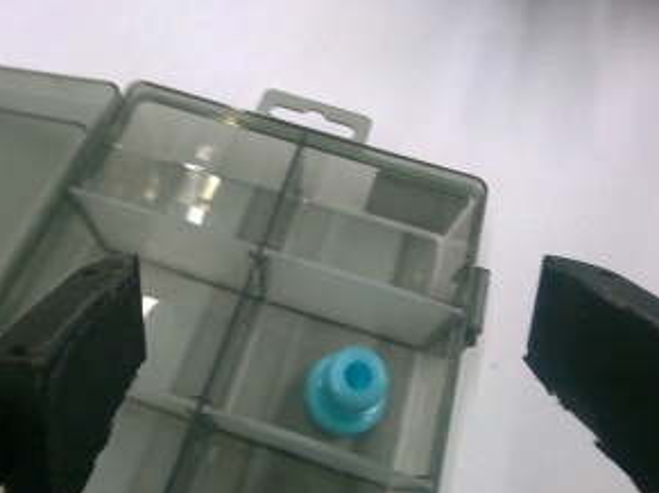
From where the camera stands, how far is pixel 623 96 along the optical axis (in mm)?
258

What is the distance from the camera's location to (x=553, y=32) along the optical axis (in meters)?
0.274

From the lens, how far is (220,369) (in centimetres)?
16.4

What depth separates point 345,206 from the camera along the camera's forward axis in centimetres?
20.5

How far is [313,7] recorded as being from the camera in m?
0.264

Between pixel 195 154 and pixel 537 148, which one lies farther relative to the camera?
pixel 537 148

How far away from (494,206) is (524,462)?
0.336 feet

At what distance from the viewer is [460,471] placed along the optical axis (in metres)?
0.169

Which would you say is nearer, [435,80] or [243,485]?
[243,485]

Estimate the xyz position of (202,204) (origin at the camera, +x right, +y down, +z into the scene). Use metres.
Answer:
(-0.053, -0.017, 0.201)

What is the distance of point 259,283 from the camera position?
16.4cm

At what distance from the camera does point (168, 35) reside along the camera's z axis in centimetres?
24.5

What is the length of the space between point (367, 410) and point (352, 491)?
0.126 feet

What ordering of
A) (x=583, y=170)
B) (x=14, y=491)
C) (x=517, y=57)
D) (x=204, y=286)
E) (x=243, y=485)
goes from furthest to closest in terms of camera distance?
(x=517, y=57) → (x=583, y=170) → (x=204, y=286) → (x=243, y=485) → (x=14, y=491)

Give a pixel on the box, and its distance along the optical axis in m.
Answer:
(268, 261), 0.152 m

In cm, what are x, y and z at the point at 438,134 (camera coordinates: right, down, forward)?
(5.0, -5.2, 23.4)

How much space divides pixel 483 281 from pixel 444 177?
0.038 m
